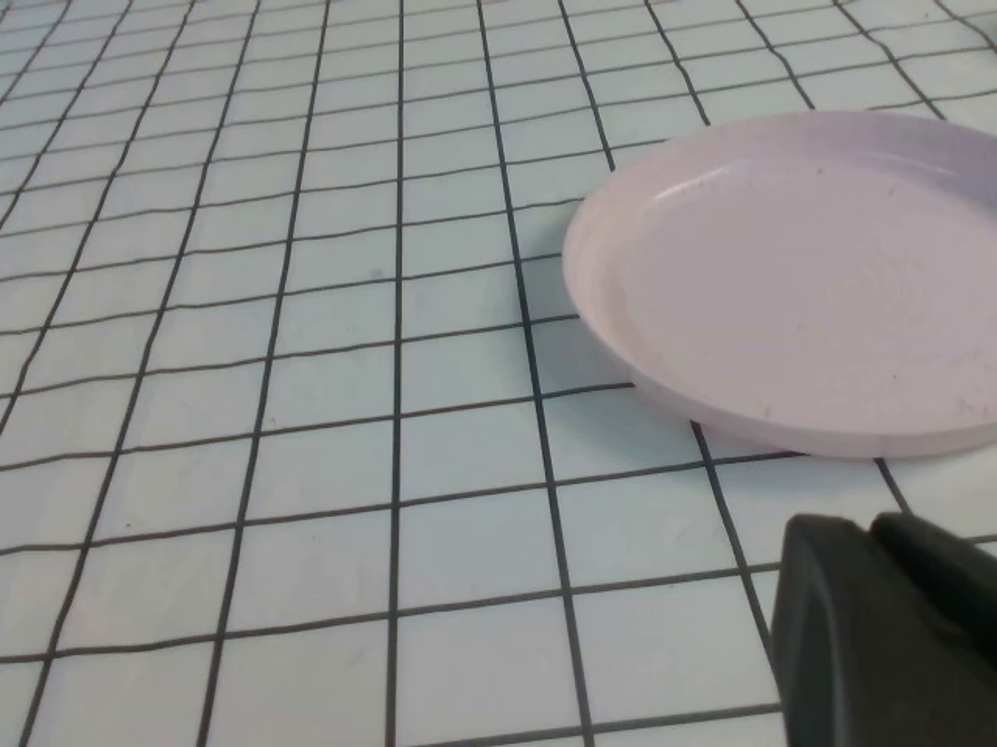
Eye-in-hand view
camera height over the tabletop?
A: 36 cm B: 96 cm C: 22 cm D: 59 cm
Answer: C: 22 cm
